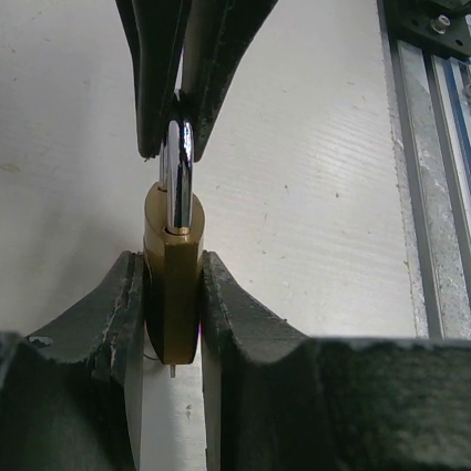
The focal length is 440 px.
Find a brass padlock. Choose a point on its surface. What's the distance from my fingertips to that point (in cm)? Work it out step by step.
Where the fingertips would meet: at (174, 262), depth ≈ 14.9 cm
Brass padlock: at (172, 207), depth ≈ 11.5 cm
Forward = object depth − fingertip depth = 11.5 − 14.9 = -3.4 cm
Right of the fingertips ≈ -0.1 cm
Down from the fingertips ≈ -1.8 cm
Distance = √(forward² + right² + down²) = √((-3.4)² + (-0.1)² + (-1.8)²) = 3.8 cm
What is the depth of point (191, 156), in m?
0.114
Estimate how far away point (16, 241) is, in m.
0.155
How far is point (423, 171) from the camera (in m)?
0.252
